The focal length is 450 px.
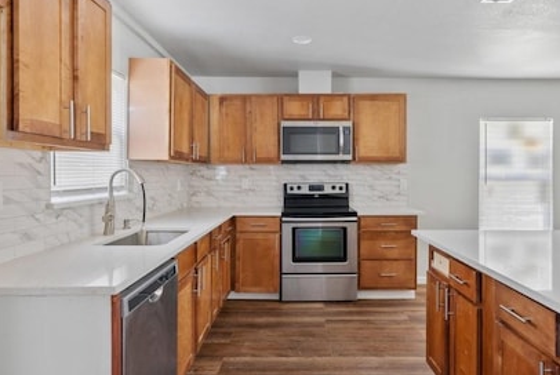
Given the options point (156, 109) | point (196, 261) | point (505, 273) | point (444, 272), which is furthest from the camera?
point (156, 109)

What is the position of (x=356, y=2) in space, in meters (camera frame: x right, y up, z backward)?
(0.49, 1.18, -2.87)

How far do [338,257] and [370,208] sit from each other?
76 cm

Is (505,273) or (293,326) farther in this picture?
(293,326)

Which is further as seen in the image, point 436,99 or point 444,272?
point 436,99

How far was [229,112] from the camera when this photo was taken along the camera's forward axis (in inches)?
186

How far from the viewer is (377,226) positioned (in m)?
4.34

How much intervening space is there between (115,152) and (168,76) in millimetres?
673

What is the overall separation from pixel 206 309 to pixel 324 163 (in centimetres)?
234

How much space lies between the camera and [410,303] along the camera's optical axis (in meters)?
4.21

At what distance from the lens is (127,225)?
9.93 ft

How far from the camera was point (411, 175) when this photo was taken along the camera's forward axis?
504 centimetres

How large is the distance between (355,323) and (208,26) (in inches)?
102

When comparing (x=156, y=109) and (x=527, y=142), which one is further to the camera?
(x=527, y=142)

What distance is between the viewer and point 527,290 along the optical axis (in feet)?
4.69

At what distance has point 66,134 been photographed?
1869 millimetres

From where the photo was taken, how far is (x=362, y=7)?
2.96 meters

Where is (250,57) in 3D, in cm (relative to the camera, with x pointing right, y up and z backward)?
(-27, 122, -426)

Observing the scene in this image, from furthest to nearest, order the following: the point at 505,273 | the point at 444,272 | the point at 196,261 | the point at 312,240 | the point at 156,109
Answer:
the point at 312,240, the point at 156,109, the point at 196,261, the point at 444,272, the point at 505,273

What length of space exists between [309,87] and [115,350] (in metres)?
3.68

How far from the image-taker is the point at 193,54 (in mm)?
4224

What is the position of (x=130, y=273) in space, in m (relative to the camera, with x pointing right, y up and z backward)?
(-0.56, -0.32, -1.73)

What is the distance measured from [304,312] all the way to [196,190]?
1.90 meters
